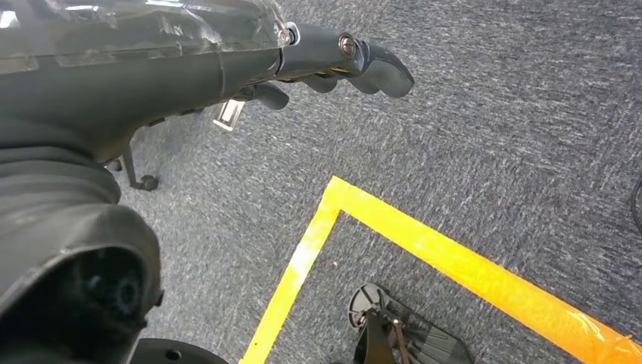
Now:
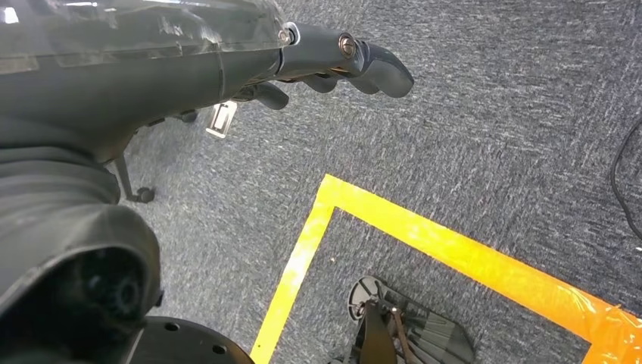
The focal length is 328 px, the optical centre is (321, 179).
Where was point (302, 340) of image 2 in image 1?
[299, 342]
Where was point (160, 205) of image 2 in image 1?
[164, 194]
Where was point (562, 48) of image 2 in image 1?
[588, 64]
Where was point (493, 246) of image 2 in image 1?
[502, 264]
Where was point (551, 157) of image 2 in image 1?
[569, 177]
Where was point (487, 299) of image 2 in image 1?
[491, 317]
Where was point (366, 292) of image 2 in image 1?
[367, 300]
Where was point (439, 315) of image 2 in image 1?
[441, 330]
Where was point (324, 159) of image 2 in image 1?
[332, 160]
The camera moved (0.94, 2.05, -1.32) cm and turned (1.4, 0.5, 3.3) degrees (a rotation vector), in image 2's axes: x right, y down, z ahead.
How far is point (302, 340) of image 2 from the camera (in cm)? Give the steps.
Same point in image 1: (299, 342)
Lens distortion: small
With the camera's turn undone = (299, 342) rotated by (-1.4, -0.5, -3.3) degrees = (306, 353)
Parallax in y = 353 - 340 = 13 px
Pixels from centre = 353 - 179 = 174 px
Depth = (focal length · move down - pixels from centre · move ahead) / parallax = (328 · 2.05 - 174 · (-1.32)) / 13 = (672.4 - (-229.68)) / 13 = 902.08 / 13 = 69.4 cm
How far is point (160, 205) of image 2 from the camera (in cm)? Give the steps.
Same point in image 1: (164, 194)
Lens distortion: small
With the camera's turn undone = (164, 194) rotated by (-1.4, -0.5, -3.3) degrees = (162, 211)
Parallax in y = 211 - 205 = 6 px, too small to triangulate
Depth ≈ 115.2 cm
